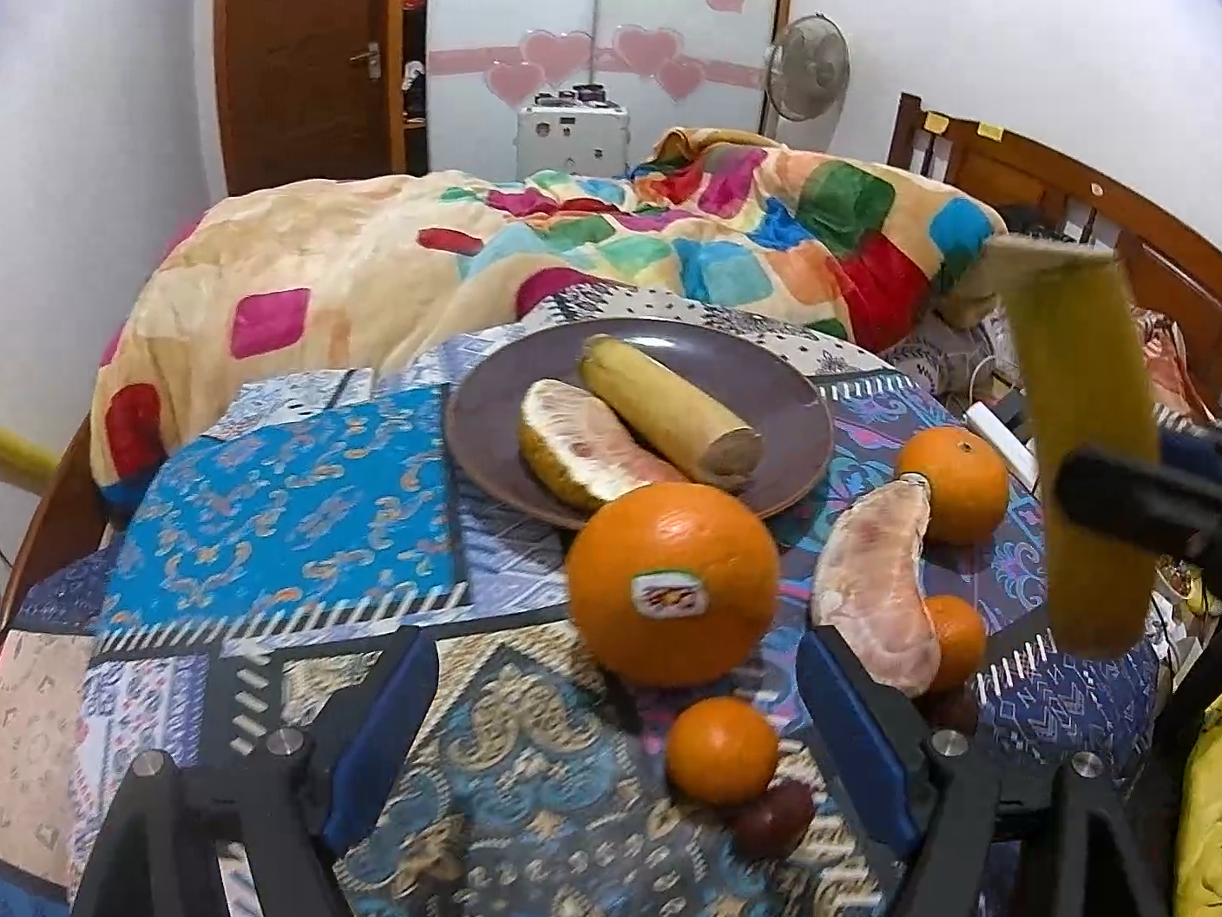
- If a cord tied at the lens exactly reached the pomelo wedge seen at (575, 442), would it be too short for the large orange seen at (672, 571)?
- No.
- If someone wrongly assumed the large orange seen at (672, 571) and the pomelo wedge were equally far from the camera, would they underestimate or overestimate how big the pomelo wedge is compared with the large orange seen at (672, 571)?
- Underestimate.
